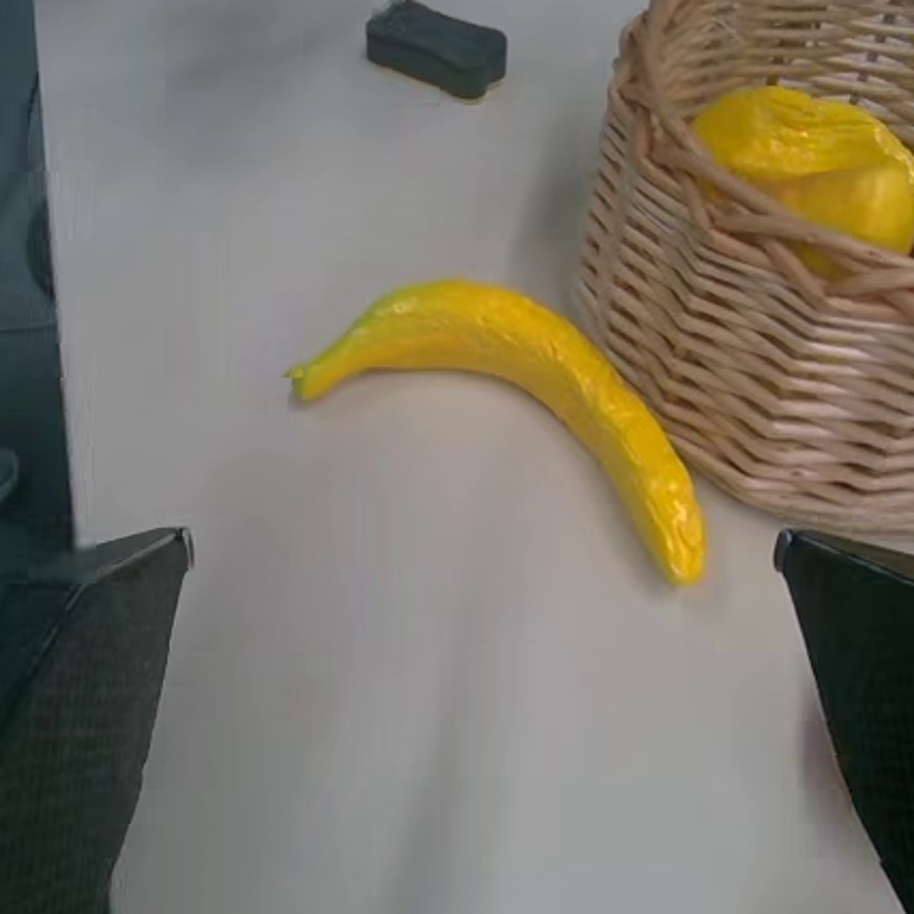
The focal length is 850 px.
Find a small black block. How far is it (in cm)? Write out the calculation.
Pixel: (434, 46)
Edge pixels: (368, 25), (504, 72)
Apparent size = sqrt((504 - 368)^2 + (72 - 25)^2) = 144 px
Real size ≈ 7.5 cm
Depth = focal length * real size / apparent size = 850 * 7.5 / 144 = 44.3 cm
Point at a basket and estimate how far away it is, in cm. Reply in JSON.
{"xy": [824, 395], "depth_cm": 23.9}
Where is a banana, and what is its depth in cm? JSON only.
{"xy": [526, 372], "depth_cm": 29.2}
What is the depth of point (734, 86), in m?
0.342
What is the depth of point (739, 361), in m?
0.251
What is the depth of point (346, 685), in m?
0.251
